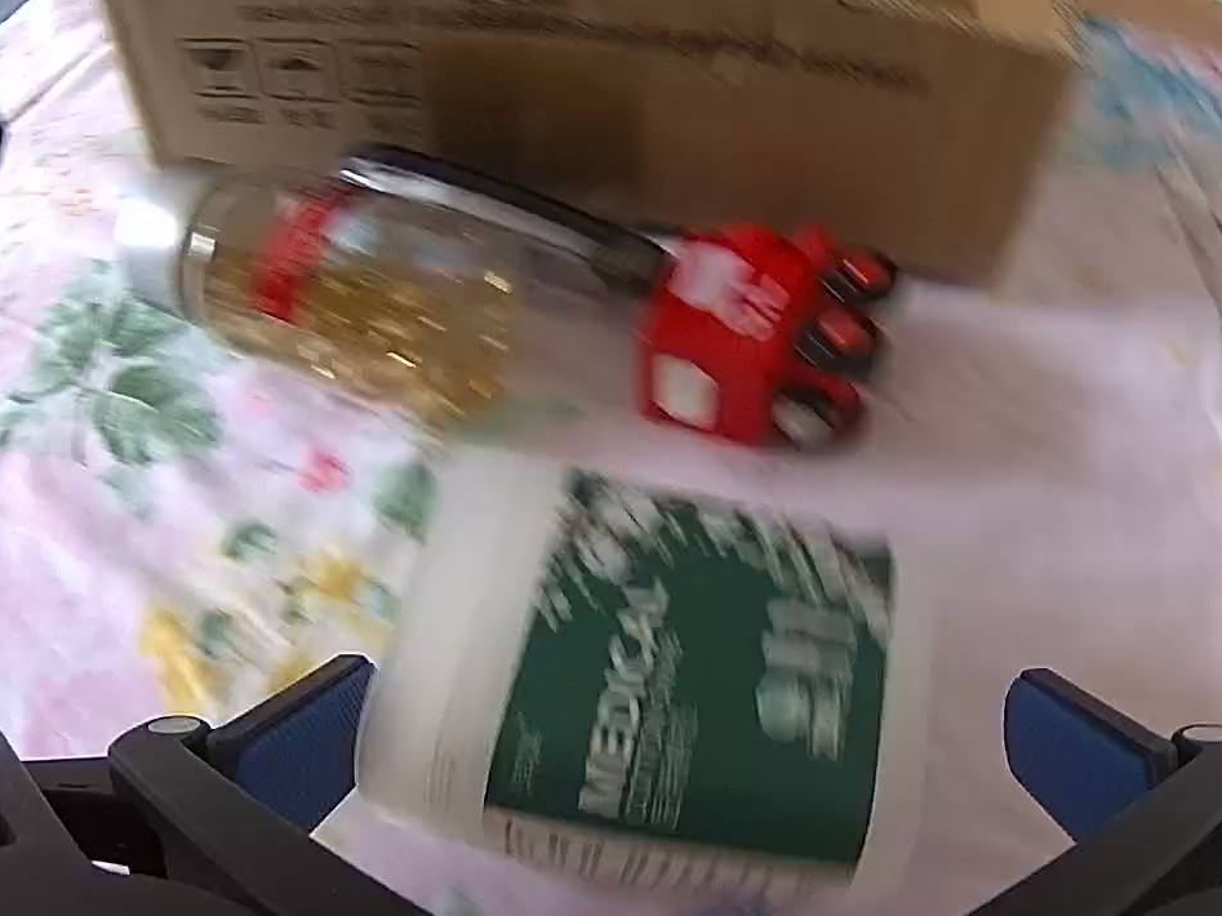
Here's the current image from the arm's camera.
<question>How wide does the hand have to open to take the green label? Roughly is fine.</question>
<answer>The breadth of the green label is about 46 mm.</answer>
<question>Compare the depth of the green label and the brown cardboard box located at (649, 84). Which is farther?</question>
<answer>Looking at the green label and the brown cardboard box located at (649, 84), the one further back is the brown cardboard box.</answer>
